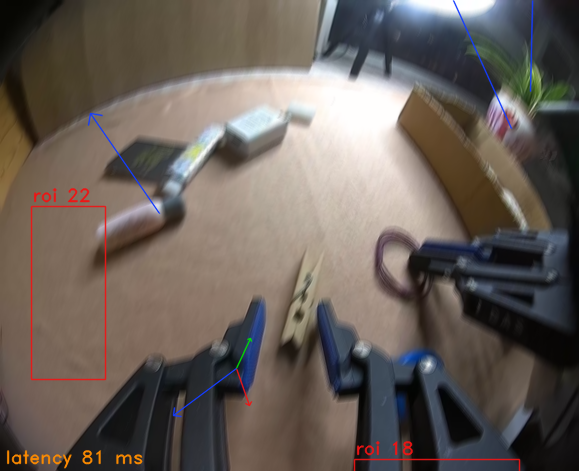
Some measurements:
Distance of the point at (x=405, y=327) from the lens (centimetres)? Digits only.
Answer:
13.4
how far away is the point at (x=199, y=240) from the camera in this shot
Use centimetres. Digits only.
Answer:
14.2
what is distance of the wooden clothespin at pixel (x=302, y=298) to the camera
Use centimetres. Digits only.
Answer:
13.4
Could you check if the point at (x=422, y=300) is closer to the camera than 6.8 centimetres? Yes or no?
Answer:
No.
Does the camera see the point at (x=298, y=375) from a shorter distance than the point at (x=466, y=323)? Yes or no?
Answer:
Yes.
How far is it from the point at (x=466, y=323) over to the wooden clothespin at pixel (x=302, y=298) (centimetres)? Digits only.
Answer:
14.8
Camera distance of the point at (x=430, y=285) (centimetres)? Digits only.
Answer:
15.0
